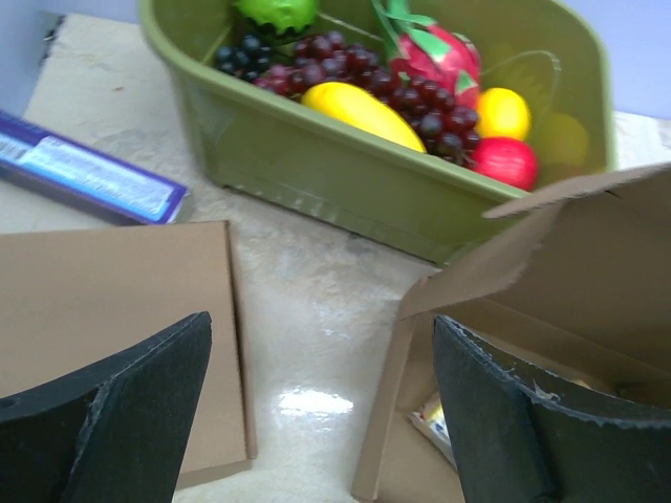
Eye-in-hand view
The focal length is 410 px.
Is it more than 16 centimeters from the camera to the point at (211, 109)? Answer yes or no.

Yes

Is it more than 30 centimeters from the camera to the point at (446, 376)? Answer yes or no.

No

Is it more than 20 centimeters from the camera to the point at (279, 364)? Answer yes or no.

Yes

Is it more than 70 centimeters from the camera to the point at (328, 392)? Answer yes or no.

No

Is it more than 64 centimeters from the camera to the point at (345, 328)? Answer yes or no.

No

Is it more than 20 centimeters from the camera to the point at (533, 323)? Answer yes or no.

Yes

